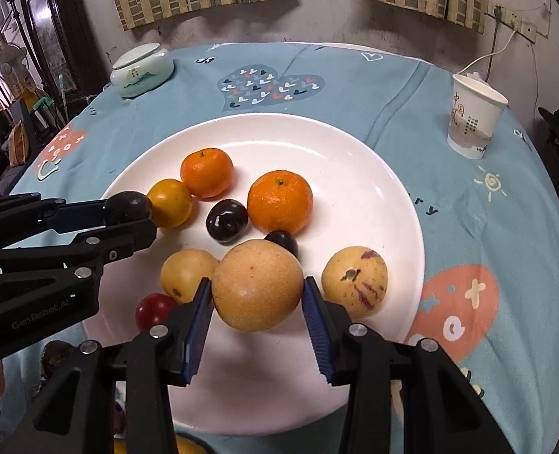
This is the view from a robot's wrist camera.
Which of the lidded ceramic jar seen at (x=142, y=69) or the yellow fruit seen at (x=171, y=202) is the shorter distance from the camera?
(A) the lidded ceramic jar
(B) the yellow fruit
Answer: B
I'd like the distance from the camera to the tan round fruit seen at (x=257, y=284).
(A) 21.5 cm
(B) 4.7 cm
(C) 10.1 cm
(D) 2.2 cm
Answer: C
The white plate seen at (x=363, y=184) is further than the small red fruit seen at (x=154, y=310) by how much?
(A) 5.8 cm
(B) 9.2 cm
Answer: A
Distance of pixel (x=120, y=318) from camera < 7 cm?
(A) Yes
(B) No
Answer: B
